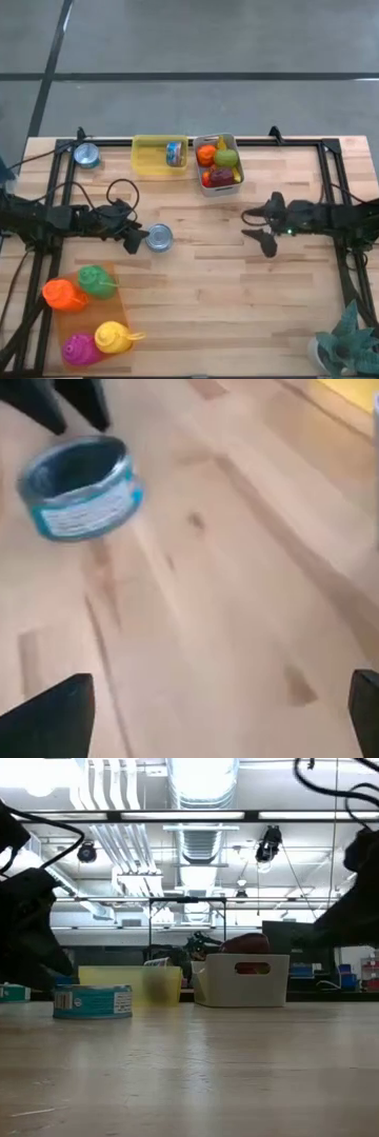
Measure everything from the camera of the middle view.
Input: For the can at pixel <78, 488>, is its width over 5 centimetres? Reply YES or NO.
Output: YES
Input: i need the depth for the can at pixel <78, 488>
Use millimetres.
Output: From the viewpoint of this photo, the can at pixel <78, 488> is 307 millimetres away.
